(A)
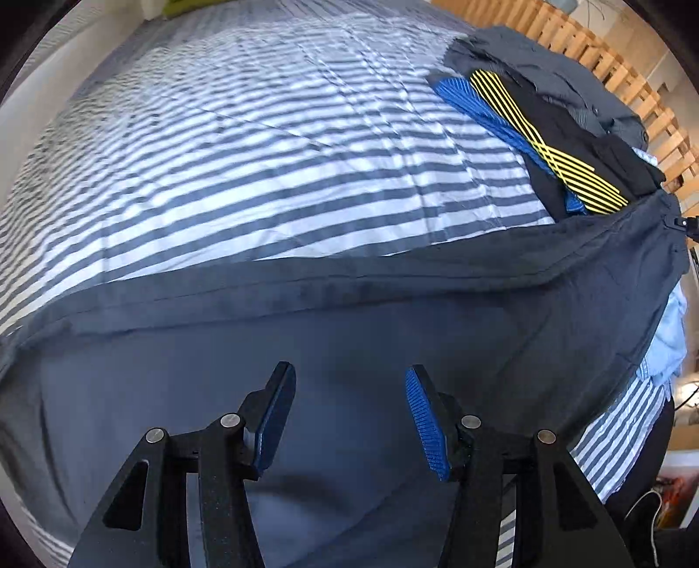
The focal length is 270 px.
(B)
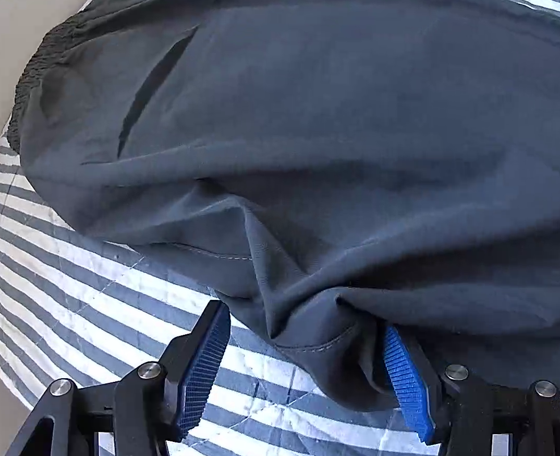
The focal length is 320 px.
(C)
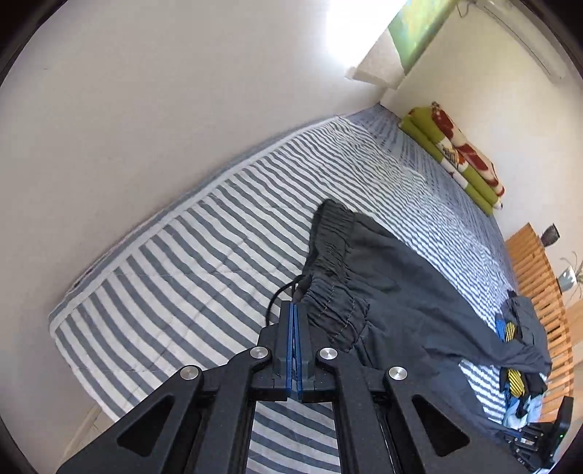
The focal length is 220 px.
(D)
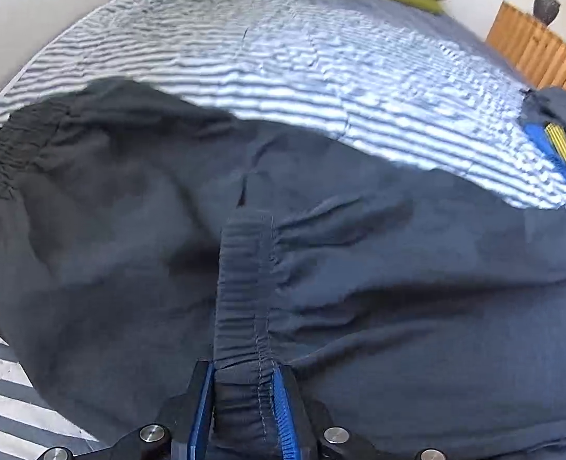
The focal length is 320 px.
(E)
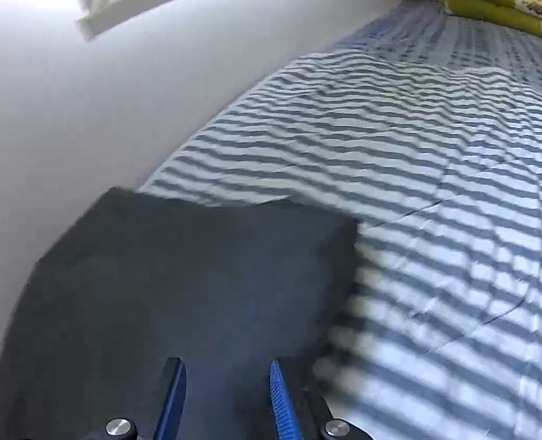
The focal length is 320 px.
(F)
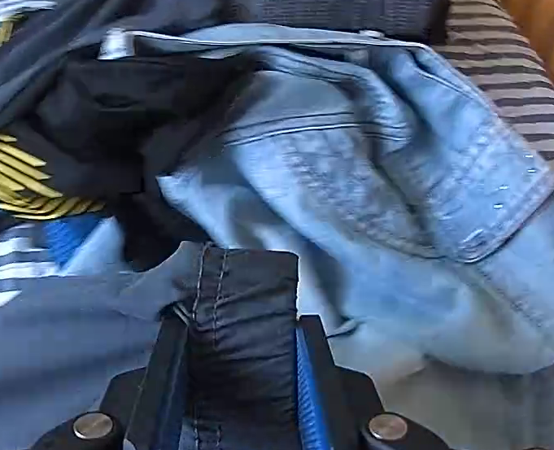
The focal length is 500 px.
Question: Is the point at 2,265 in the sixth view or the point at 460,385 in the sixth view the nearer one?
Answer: point at 460,385 in the sixth view

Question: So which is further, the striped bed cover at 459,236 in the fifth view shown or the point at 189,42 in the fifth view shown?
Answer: point at 189,42 in the fifth view shown

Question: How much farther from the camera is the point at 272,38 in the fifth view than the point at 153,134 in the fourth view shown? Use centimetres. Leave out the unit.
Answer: 28.1

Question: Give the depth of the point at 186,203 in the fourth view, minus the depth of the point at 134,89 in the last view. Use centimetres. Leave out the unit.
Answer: -6.2

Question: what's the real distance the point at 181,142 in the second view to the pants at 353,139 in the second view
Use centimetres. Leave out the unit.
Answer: 10.2

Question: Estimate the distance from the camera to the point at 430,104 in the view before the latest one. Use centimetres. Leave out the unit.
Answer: 35.5

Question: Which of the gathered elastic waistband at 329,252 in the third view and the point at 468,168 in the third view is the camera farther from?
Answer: point at 468,168 in the third view

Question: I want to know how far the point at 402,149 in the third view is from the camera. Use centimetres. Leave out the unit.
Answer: 77.3

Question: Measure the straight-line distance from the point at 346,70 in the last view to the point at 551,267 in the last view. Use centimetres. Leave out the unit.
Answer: 15.6

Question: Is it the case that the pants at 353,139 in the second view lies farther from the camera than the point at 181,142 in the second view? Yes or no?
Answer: no

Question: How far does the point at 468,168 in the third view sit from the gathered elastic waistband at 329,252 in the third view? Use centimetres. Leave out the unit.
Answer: 132.3

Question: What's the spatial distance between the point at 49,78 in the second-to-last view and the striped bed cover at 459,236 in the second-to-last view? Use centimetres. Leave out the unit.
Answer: 38.4

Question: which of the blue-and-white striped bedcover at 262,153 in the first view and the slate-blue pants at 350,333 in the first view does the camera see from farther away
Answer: blue-and-white striped bedcover

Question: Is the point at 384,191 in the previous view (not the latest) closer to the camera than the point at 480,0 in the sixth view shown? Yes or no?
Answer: yes

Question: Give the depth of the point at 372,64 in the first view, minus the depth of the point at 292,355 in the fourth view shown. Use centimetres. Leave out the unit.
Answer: 18.1

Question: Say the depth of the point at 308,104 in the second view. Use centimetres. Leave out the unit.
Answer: 16.3

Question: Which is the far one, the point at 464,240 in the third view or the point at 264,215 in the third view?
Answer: point at 464,240 in the third view

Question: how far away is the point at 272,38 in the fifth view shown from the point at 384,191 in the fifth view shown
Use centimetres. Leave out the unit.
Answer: 36.9

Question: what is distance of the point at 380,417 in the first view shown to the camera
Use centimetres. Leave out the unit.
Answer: 16.4

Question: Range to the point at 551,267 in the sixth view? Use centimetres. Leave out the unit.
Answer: 24.2

